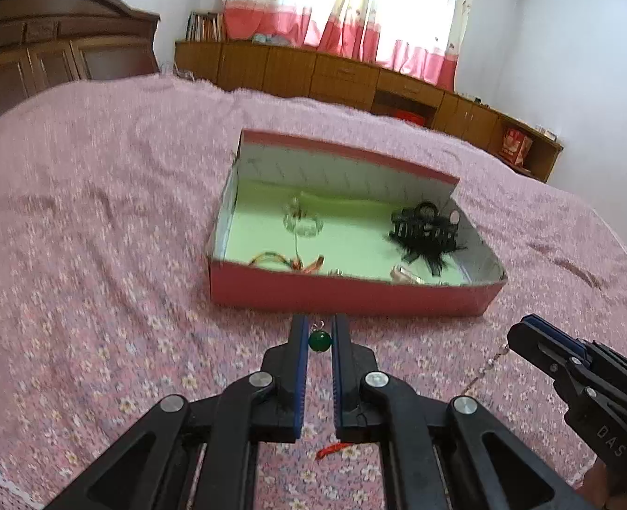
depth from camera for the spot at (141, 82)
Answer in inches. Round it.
28

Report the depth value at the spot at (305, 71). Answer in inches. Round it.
74

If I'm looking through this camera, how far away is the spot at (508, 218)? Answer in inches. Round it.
18

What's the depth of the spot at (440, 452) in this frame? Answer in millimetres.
60

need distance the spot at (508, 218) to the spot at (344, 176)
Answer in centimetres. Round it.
36

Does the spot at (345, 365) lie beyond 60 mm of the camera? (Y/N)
Y.

